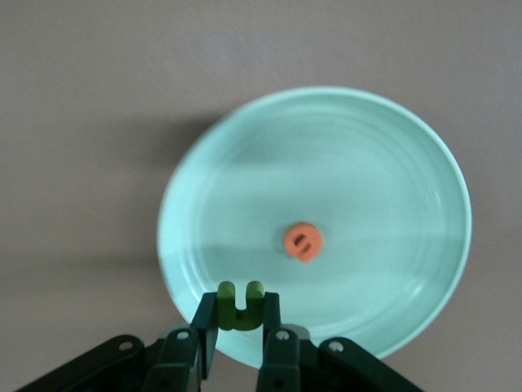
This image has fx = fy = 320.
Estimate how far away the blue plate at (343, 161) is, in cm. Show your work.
Physical size ≈ 19.2 cm
Opposite edges: (168, 184), (469, 243)
Apparent size = √((469 − 168)² + (243 − 184)²) = 307 px
Distance from the camera = focal length × physical size / apparent size = 320 × 19.2 / 307 = 20.0 cm
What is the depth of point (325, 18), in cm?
18.6
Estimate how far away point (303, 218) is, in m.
0.218
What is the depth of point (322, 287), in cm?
23.1
